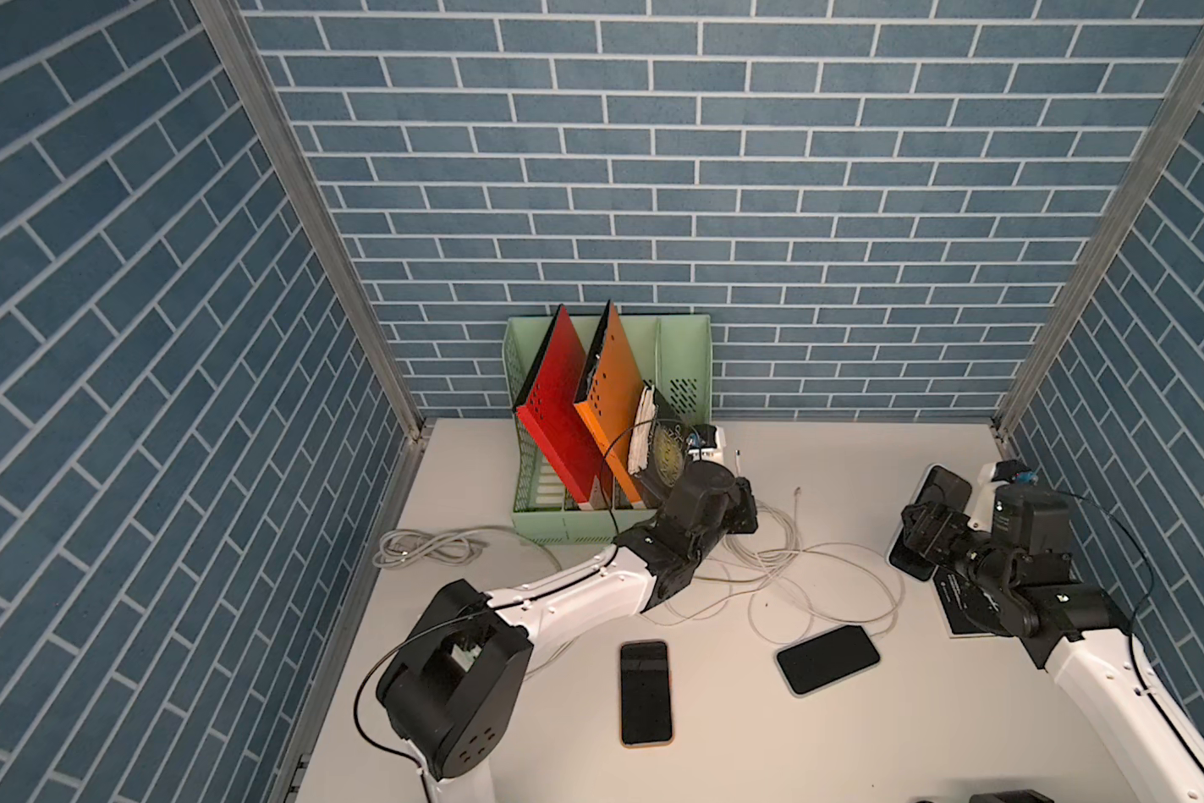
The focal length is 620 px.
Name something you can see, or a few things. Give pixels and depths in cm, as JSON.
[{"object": "phone with orange case", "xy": [644, 666], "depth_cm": 89.1}]
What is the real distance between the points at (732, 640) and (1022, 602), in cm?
45.6
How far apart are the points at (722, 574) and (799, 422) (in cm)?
40.8
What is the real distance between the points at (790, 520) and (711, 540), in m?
0.384
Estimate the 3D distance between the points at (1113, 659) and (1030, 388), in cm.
81.1
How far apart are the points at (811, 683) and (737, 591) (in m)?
0.182
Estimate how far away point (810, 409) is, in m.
1.253
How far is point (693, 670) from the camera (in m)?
0.908
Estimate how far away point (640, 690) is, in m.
0.886
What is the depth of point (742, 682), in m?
0.895
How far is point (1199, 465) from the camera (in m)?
0.810
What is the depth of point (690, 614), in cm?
96.2
